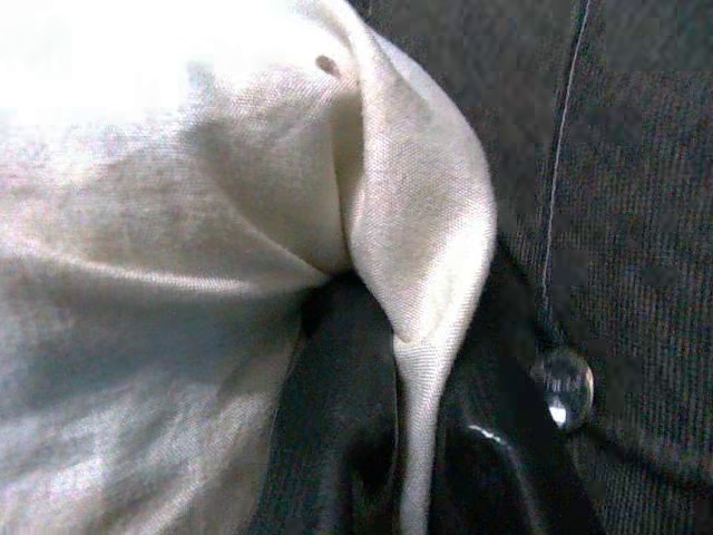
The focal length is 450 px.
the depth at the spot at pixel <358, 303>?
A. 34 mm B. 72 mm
B
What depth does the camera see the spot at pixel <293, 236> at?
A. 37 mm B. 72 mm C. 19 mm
B
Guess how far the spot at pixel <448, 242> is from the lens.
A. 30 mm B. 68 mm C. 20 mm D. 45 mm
B
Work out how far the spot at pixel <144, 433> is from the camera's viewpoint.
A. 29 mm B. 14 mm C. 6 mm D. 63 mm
D
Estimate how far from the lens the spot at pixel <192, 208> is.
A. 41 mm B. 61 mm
B
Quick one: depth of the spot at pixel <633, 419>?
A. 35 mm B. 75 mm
B
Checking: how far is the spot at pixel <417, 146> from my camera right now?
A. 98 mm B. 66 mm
B
